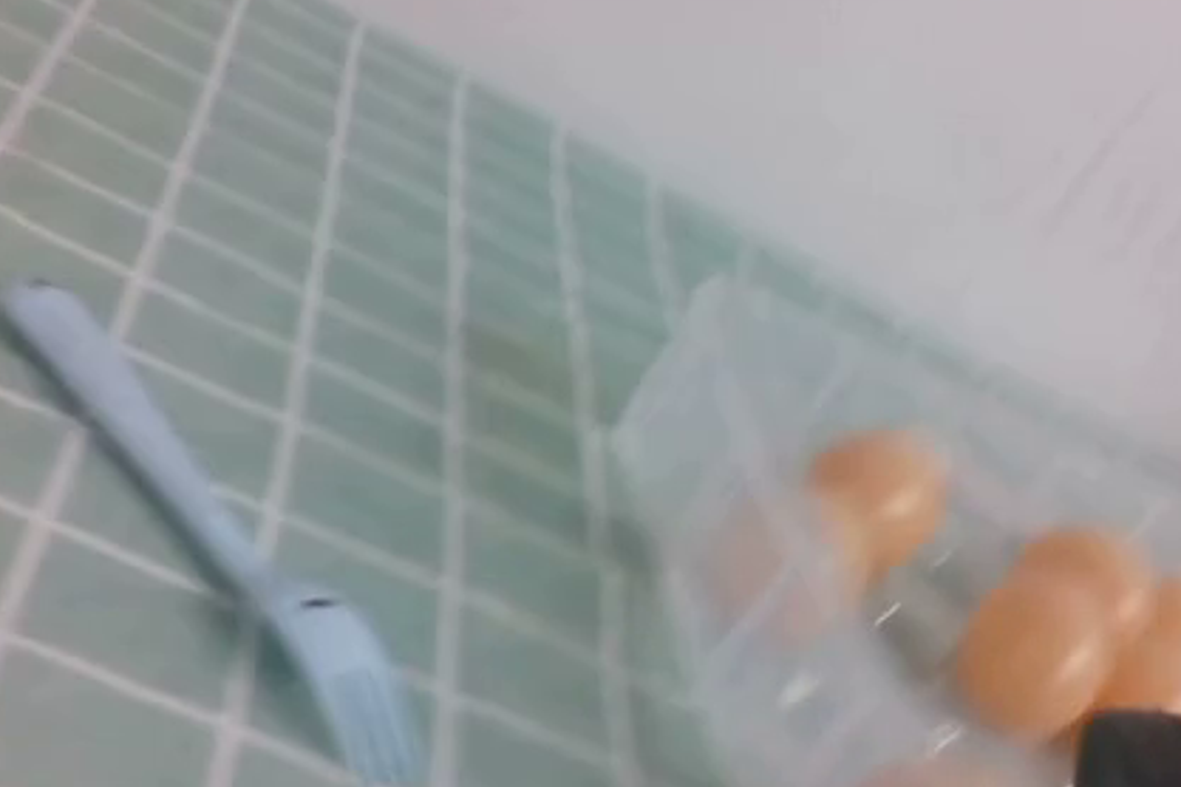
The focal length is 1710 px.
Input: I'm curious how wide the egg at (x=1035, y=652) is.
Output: Around 4.2 cm.
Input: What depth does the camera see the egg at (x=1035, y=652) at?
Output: Around 49.6 cm.
